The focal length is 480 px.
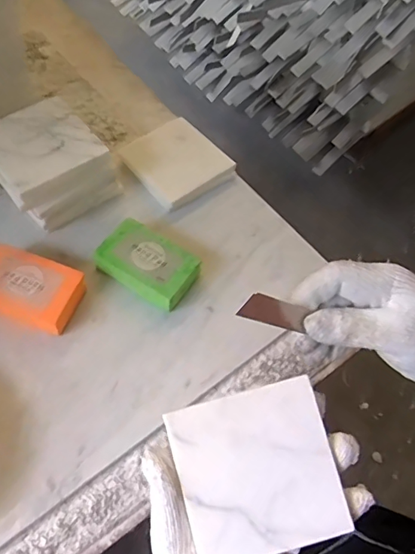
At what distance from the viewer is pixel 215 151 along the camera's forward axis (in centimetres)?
58.1

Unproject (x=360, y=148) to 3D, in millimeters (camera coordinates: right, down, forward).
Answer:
(587, -493, 1866)

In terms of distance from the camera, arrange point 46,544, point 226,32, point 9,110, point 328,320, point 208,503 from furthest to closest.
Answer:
point 226,32, point 9,110, point 46,544, point 328,320, point 208,503

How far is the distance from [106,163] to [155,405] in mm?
244

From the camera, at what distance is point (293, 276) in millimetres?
520

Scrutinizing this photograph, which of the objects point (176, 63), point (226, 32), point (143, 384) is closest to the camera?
point (143, 384)

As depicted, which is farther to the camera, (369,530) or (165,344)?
(369,530)

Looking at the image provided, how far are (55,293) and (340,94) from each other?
125.5 cm

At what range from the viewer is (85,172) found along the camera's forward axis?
1.561 feet

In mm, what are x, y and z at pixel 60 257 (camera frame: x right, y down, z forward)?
(-155, -20, 499)

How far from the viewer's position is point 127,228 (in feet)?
1.63

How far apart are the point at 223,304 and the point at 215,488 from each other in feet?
0.70

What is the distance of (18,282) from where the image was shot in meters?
0.45

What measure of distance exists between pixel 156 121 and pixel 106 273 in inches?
9.72

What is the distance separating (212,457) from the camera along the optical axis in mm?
314

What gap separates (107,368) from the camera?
44.3 cm

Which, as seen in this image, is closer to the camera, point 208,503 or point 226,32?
point 208,503

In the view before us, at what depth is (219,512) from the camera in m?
0.31

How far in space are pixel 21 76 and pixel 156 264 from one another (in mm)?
310

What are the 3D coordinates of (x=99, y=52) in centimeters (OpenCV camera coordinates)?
(-15.9, -32.9, 69.9)

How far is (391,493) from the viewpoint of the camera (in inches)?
50.25

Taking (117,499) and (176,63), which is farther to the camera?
(176,63)

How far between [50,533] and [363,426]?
116.6 cm
